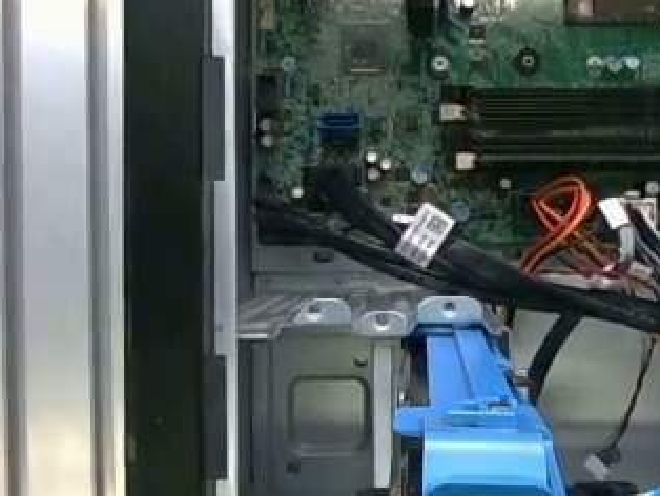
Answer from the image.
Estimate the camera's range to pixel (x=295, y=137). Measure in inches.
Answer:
~14.3 inches
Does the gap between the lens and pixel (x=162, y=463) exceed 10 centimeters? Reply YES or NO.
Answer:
YES
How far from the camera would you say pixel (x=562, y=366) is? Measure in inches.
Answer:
~14.8 inches
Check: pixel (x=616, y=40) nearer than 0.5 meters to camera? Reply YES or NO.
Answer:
YES
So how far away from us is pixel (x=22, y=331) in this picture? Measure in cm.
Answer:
~40.0 centimeters
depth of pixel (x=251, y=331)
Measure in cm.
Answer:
~23.2 centimeters
